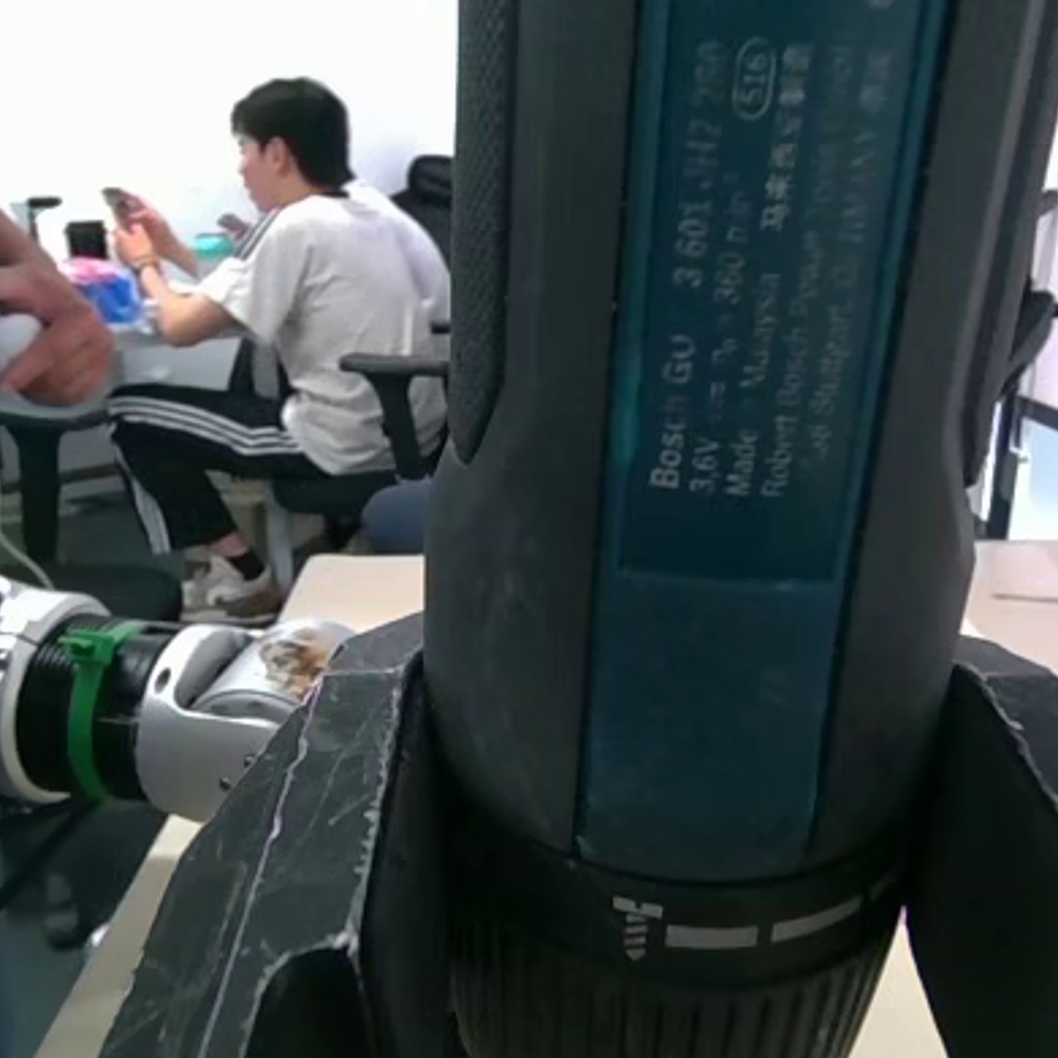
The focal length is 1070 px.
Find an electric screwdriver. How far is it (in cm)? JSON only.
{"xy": [758, 107], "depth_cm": 5.6}
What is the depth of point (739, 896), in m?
0.071
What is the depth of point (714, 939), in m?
0.072
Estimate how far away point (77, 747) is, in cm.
32.4
